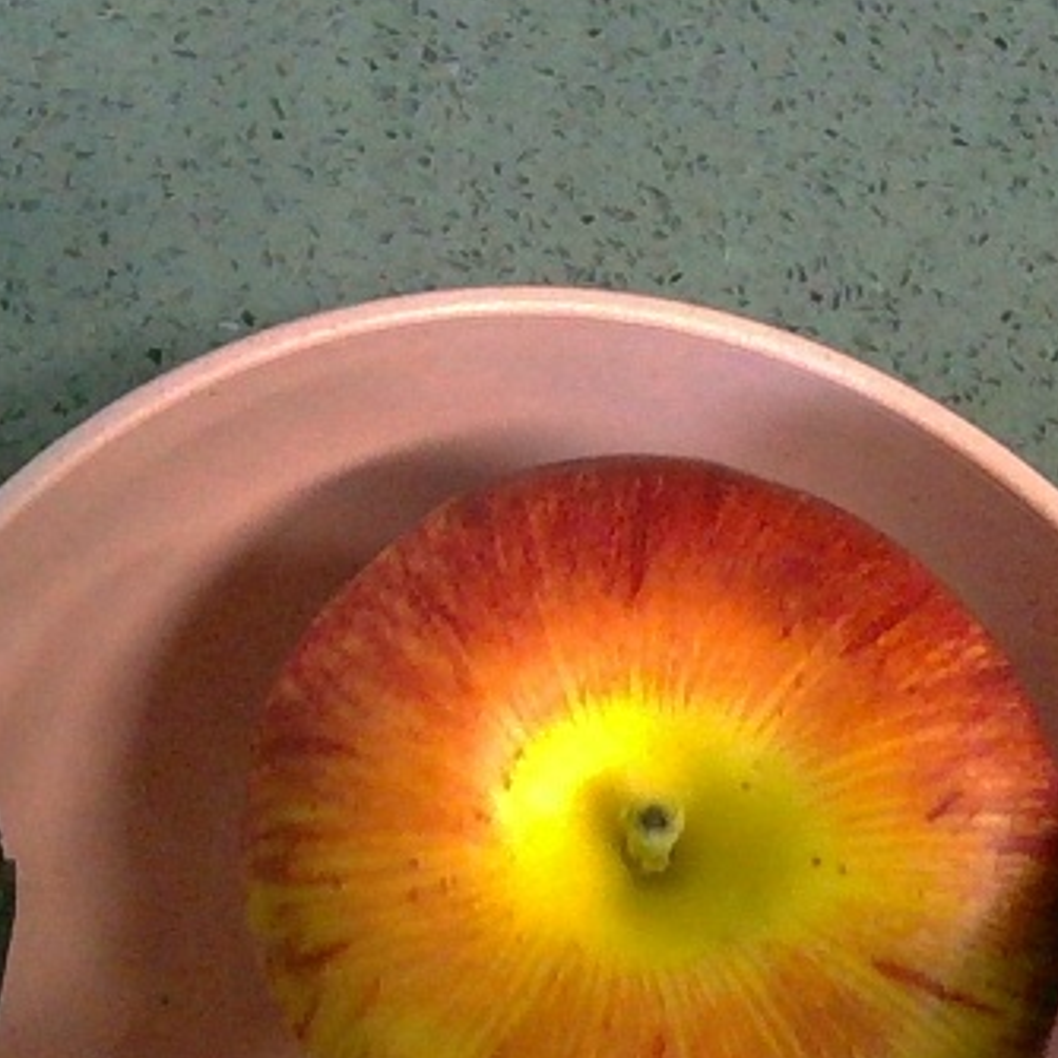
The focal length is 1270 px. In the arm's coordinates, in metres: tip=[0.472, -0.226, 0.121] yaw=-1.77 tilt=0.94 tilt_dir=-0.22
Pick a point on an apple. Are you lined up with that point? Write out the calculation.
Apple: at (660, 863)
Where the gripper would land if lowered straight down: (508, 797)
Offset right in the picture ≈ 0.010 m
Offset up in the picture ≈ -0.007 m
Picture right, in the arm's axes = (cos(yaw), sin(yaw)) = (cos(-1.77), sin(-1.77)) = (-0.198, -0.980)
Picture up, in the arm's axes = (-sin(yaw), cos(yaw)) = (0.980, -0.198)
Move = offset right · picture right + offset up · picture up = 0.010 · (-0.198, -0.980) + (-0.007) · (0.980, -0.198) = (-0.009, -0.008) m
Target = tip + move = (0.472, -0.226) + (-0.009, -0.008) = (0.463, -0.234) m
Length of the move = √((-0.009)² + (-0.008)²) = 0.012 m
Lined up (within 0.02 m)? 0.012 < 0.02, so yes
